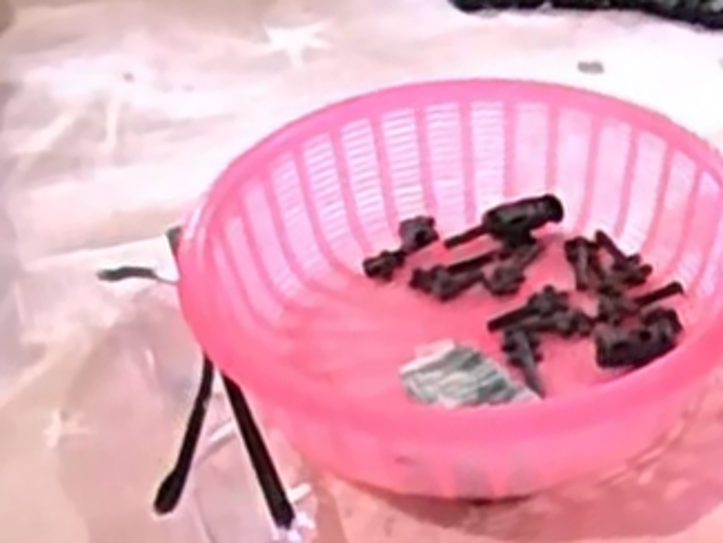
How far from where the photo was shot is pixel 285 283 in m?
0.505

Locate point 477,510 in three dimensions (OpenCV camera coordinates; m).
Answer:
(0.033, 0.066, 0.428)

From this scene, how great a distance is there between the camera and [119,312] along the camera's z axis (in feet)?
1.642

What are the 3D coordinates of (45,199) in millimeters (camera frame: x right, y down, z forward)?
(-110, -27, 560)

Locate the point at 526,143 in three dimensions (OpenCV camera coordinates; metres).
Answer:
(0.057, -0.044, 0.518)

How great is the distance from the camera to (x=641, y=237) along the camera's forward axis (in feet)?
1.652

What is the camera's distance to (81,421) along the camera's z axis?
469mm

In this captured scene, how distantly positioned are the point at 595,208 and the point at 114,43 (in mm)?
228

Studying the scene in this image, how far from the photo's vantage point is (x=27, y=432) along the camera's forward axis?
0.470 meters

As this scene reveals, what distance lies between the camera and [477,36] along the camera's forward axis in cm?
62.6

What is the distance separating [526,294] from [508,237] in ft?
0.095

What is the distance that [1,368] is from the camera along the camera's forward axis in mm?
505

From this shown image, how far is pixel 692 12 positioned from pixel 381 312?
237 mm

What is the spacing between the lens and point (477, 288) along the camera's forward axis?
499 millimetres

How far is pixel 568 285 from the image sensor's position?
497 millimetres

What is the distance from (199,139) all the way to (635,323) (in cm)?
19.3
